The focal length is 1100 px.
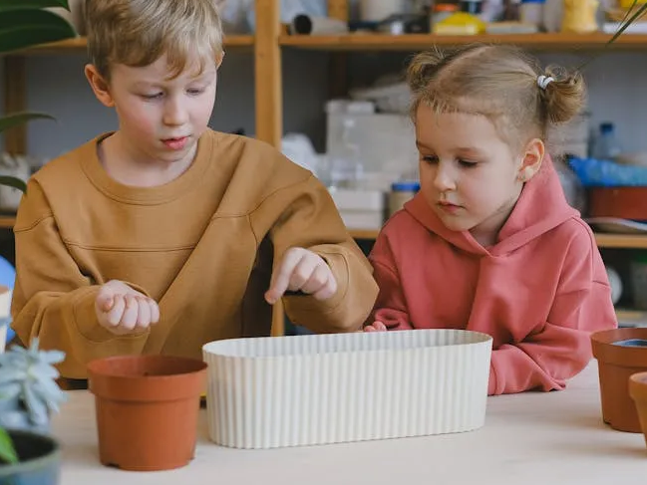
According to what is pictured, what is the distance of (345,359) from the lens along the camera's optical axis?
98cm

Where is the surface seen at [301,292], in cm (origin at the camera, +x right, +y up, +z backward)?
(-3, -6, -128)

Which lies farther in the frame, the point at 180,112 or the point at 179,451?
the point at 180,112

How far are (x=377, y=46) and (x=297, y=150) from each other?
0.35m

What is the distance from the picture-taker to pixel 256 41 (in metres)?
2.86

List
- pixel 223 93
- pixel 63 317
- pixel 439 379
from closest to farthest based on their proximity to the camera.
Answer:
pixel 439 379 < pixel 63 317 < pixel 223 93

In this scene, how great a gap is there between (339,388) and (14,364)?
1.00 ft

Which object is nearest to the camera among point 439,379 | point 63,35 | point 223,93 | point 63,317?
point 63,35

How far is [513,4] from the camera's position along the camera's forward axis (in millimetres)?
2827

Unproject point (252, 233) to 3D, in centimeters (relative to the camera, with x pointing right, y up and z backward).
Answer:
(-9, 1, -147)

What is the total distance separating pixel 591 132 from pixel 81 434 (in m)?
2.36

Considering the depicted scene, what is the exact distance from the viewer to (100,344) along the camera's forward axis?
1.30m

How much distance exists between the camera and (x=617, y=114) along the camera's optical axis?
312cm

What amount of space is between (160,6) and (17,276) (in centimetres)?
40

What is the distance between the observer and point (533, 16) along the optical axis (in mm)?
2754

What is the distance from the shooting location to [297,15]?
2.87 metres

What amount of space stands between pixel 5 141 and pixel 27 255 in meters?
2.21

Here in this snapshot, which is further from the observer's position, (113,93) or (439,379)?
(113,93)

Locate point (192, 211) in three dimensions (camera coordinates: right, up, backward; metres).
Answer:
(-0.17, 0.04, -1.48)

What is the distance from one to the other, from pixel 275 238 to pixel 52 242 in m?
0.29

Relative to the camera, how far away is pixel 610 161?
9.26 feet

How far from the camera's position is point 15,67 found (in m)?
3.48

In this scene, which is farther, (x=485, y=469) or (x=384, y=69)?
(x=384, y=69)
